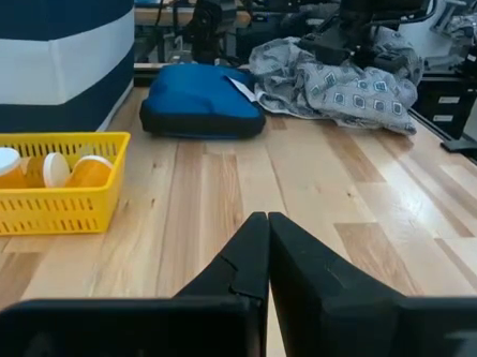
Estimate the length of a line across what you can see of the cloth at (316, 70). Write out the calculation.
Actual size ≈ 27.9 cm
Edge pixels: (250, 61), (416, 84)
Size in pixels = √((416 − 250)² + (84 − 61)²) = 168 px
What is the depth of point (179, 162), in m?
0.45
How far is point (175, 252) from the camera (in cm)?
31.1
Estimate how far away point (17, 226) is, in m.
0.31
